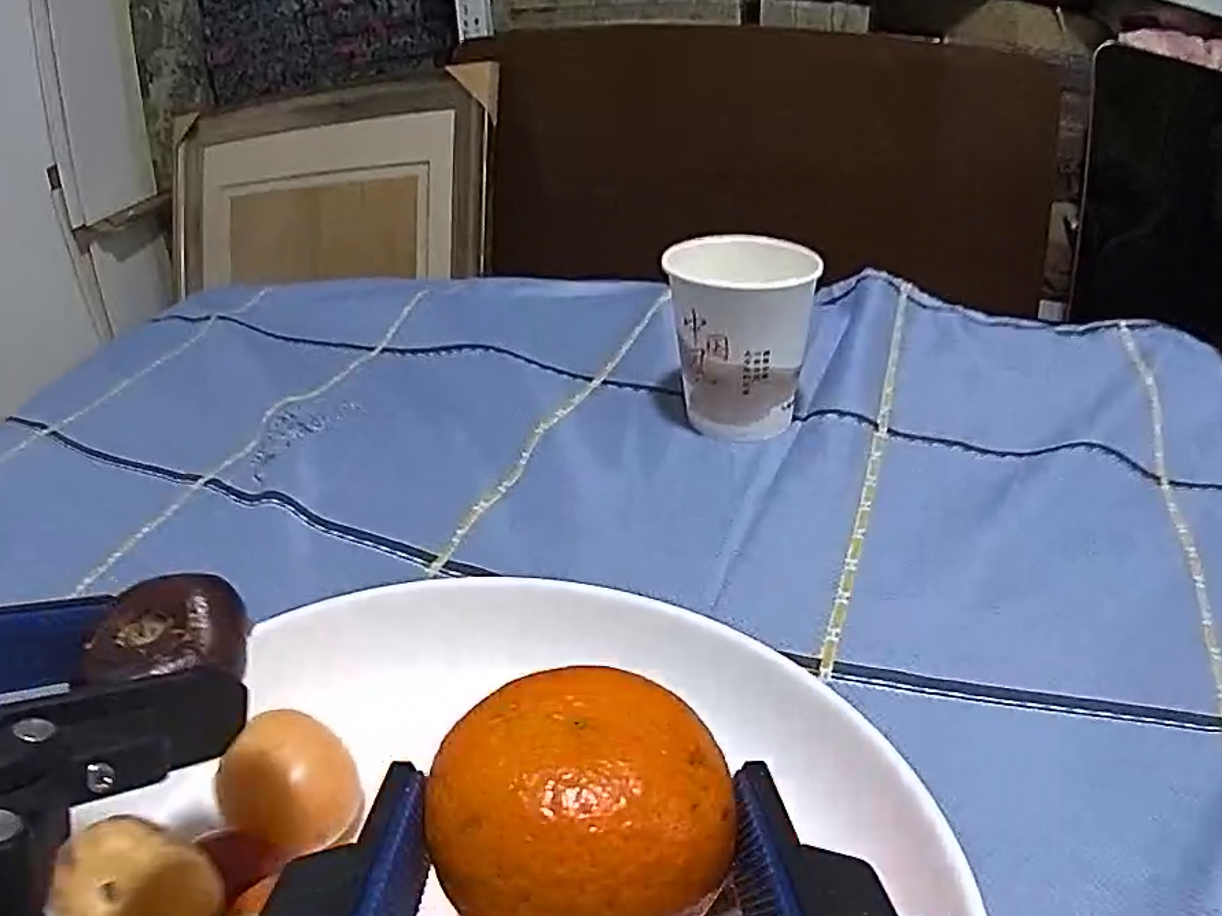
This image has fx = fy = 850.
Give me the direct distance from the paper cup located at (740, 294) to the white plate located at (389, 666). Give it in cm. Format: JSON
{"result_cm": 21.2}

